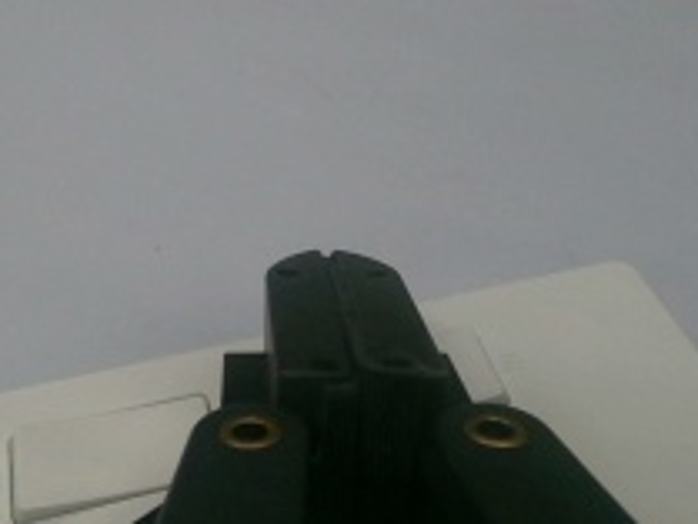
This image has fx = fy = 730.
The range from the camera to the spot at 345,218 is 7 in.
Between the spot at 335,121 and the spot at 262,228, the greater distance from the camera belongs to the spot at 335,121.
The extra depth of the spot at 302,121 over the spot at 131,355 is 2 in.
